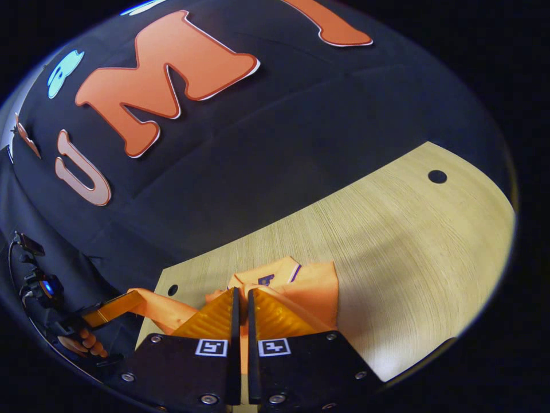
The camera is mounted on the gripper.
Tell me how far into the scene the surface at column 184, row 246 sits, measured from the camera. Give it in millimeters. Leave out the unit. 573
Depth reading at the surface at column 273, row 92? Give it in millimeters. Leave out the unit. 283
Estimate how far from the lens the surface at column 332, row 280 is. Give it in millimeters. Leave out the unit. 293
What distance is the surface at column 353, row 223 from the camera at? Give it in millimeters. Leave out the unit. 378
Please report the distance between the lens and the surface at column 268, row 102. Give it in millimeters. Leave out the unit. 297
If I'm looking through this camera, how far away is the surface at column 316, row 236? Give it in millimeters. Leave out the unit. 409
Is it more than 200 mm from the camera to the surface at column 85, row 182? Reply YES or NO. YES
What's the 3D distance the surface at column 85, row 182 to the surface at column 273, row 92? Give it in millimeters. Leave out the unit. 610
